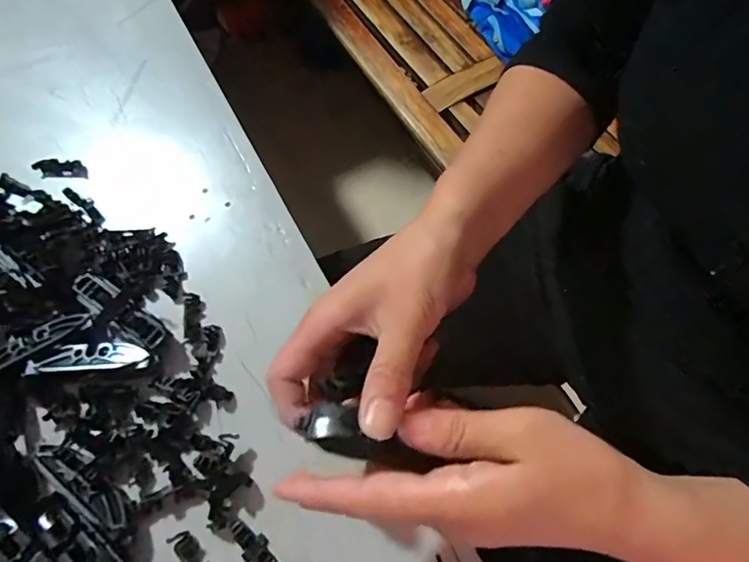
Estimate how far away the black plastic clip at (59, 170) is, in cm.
40.2
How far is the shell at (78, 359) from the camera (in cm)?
32.0
